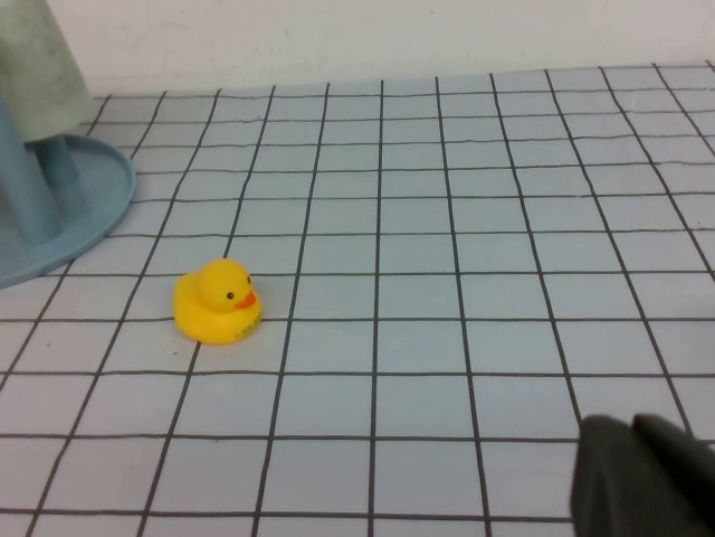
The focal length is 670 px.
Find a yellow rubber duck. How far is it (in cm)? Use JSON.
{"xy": [217, 302], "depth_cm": 29.4}
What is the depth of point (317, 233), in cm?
36.3
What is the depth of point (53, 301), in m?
0.328
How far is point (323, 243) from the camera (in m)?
0.357
